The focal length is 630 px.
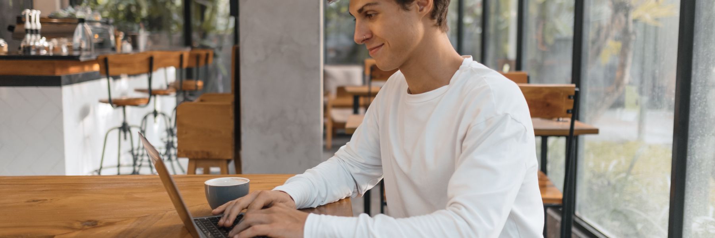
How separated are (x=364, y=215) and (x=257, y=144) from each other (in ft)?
6.56

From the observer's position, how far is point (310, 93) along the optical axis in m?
2.86

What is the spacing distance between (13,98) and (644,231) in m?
3.56

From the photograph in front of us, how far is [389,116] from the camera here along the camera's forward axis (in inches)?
51.3

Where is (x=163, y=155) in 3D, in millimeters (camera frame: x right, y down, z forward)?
(-1618, 307, 5246)

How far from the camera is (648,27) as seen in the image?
2572 millimetres

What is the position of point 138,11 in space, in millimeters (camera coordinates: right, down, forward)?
(-2805, -1383, 8055)

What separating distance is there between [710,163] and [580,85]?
1224 mm

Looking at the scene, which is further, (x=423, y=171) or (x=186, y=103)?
(x=186, y=103)

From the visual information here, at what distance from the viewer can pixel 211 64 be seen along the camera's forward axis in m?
8.03

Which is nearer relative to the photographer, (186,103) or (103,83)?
(186,103)

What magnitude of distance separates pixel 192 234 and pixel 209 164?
211 cm

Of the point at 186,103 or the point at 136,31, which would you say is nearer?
the point at 186,103

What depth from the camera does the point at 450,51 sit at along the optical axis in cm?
122

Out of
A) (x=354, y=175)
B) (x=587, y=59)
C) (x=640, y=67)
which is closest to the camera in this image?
(x=354, y=175)

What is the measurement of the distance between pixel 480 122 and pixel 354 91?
4456mm

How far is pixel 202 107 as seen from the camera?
299 cm

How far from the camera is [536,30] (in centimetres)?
409

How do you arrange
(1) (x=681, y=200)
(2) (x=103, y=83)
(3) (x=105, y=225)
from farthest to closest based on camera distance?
(2) (x=103, y=83)
(1) (x=681, y=200)
(3) (x=105, y=225)

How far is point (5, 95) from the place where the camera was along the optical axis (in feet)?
12.6

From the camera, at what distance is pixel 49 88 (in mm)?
3824

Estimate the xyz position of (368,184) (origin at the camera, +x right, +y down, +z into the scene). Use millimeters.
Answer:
(24, 148, 1427)

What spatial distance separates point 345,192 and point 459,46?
564 centimetres
